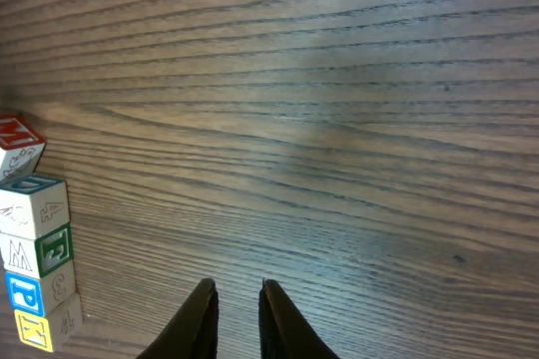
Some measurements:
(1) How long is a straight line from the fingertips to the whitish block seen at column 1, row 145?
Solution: 17.5 cm
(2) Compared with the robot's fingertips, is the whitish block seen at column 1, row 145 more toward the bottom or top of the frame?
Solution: top
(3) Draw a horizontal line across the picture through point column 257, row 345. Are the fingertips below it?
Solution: nope
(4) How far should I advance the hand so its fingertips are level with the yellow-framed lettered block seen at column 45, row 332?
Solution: 8.6 cm
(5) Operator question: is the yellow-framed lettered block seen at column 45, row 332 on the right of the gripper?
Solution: nope
